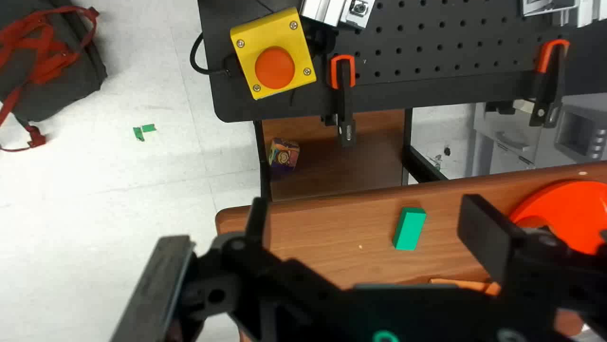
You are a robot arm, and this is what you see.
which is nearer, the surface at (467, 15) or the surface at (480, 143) The surface at (467, 15)
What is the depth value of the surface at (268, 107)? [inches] About 17.3 inches
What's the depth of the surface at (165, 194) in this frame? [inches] About 49.8 inches
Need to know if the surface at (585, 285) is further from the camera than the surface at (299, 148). No
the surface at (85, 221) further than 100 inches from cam No
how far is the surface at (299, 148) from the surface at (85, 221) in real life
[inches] About 32.6 inches
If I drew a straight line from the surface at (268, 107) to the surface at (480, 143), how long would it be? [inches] About 42.8 inches
